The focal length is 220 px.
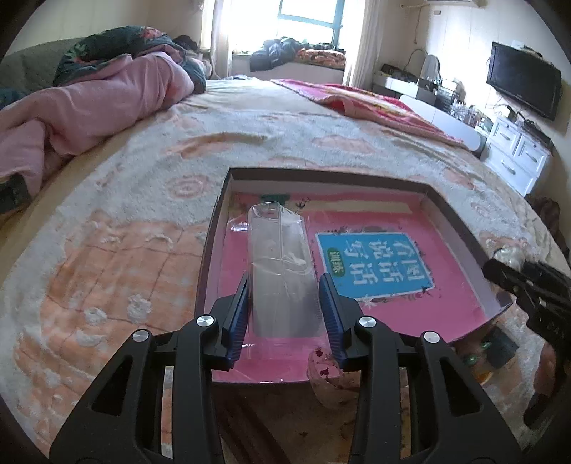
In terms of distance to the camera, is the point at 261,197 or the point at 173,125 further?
the point at 173,125

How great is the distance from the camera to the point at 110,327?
126mm

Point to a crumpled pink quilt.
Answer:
(89, 107)

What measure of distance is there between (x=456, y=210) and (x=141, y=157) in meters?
0.602

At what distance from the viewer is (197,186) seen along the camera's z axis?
290 millimetres

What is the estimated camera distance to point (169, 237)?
0.705ft

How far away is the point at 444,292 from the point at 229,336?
0.227 m

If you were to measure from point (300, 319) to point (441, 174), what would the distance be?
545mm

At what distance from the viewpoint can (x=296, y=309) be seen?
108 mm

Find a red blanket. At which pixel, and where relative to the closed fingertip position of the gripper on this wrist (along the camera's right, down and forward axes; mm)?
[374,103], offset (457, -665, 794)

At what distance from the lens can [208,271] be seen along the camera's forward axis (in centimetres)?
15.3

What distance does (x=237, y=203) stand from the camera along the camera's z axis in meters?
0.258

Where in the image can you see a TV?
[521, 85]

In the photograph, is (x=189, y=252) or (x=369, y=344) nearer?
(x=369, y=344)

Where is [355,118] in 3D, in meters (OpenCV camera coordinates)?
(0.233, -0.358, 0.632)

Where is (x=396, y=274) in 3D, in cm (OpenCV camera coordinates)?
(11.3, 4.8, 19.9)

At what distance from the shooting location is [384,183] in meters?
0.288

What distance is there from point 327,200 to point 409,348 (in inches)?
9.12

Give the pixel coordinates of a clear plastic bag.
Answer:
(278, 264)

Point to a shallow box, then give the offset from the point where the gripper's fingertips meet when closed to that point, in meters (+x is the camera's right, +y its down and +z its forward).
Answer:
[228, 185], offset (-0.064, -0.082, 0.112)

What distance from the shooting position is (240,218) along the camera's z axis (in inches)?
9.41

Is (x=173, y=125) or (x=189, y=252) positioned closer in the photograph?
(x=189, y=252)
